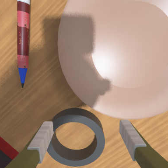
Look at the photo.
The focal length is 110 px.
Tell me how far into the scene the plate located at 130,54 sits, measured from the camera. Measure in metres. -> Approximately 0.172 metres
Find the depth of point 0,133. Measure in metres. -> Approximately 0.220 metres
Of the two, point 145,122 and the marker located at 22,37, which one is farther back? -> Point 145,122
closer one? point 99,148 / point 65,73 -> Point 65,73
Compute the depth of point 157,25 in camera coordinates. Measure in metres. -> Approximately 0.162 metres
what is distance between the marker located at 22,37 and the plate located at 130,54
Measure in metres. -> Approximately 0.158 metres
i need the depth for point 166,49
Measure in metres. -> Approximately 0.169 metres
